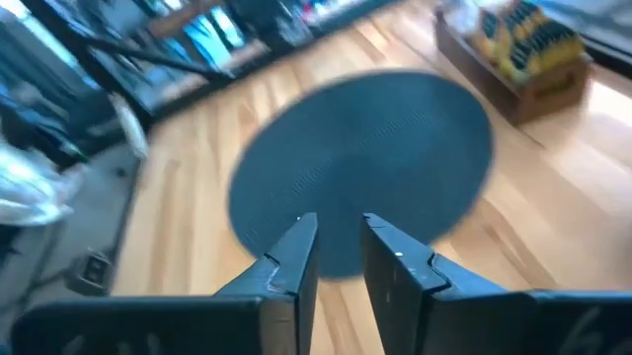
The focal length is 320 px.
Input: I'm trying to tell which is farther from the camera, the surface at (204, 88) or the surface at (465, 163).
Output: the surface at (204, 88)
Input: Compare the surface at (216, 264) with the surface at (394, 213): which one is closer to the camera?
Output: the surface at (394, 213)
Input: At what distance from the camera does the surface at (463, 19) appear? No need to be exact.
Output: 48cm
